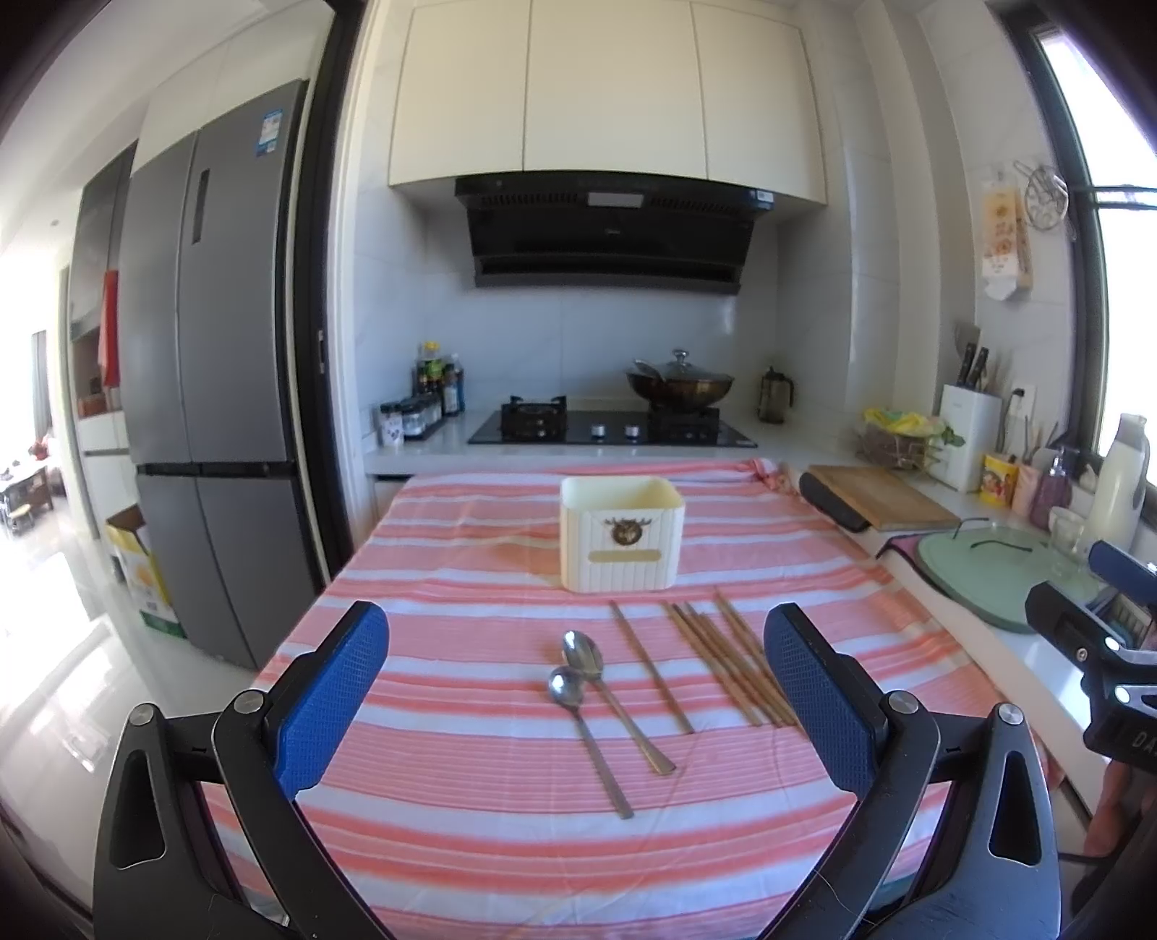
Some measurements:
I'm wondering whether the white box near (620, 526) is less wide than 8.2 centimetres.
no
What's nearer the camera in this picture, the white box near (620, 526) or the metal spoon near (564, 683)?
the metal spoon
